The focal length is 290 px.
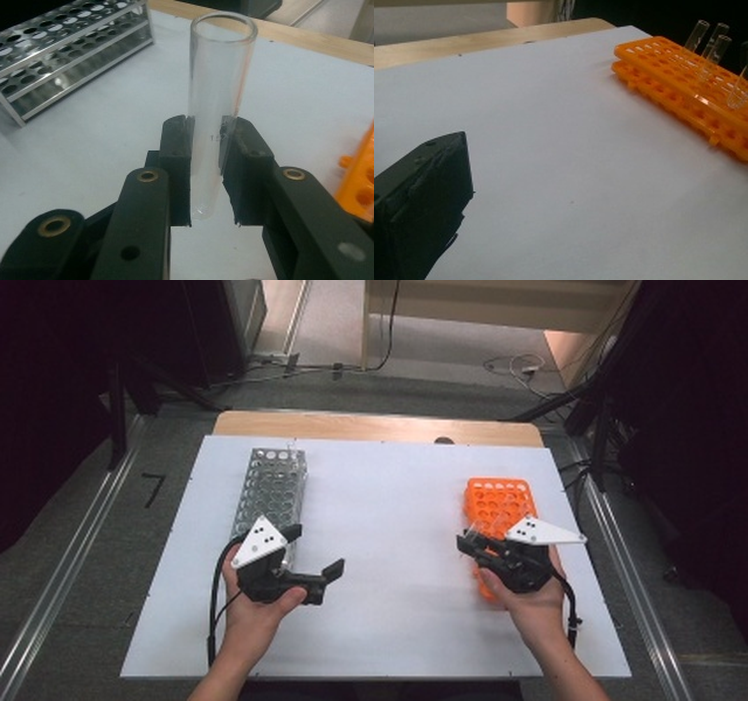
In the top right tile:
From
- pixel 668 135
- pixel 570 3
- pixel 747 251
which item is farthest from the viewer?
pixel 570 3

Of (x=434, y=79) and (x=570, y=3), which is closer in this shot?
(x=434, y=79)

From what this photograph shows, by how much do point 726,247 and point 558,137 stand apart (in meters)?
0.194

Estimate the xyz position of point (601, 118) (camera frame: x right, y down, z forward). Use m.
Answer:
(0.051, -0.027, 0.362)

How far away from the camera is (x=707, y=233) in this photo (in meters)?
0.255

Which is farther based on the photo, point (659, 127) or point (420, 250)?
point (659, 127)

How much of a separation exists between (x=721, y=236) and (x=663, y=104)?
190mm

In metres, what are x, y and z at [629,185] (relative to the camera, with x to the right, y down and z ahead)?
(0.068, 0.045, 0.286)

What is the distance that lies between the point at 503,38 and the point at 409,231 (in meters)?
0.518

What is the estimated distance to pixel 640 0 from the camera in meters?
1.309

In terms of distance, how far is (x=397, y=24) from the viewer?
1975mm

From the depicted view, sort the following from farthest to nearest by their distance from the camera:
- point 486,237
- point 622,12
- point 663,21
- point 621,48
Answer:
point 622,12 → point 663,21 → point 621,48 → point 486,237

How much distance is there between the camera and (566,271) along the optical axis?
21.4 cm

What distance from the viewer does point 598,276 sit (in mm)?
214

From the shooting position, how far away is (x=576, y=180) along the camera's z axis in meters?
0.282

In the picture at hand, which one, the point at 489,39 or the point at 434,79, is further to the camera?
the point at 489,39

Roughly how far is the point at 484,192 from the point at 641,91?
0.875 feet

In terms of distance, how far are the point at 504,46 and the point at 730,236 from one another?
443mm

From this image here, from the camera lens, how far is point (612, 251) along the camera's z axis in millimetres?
231

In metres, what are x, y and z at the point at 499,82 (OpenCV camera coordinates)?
(-0.080, -0.076, 0.390)

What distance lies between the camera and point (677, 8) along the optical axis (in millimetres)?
1163

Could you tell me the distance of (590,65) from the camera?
0.467 metres

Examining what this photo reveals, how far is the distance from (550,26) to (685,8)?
795 millimetres
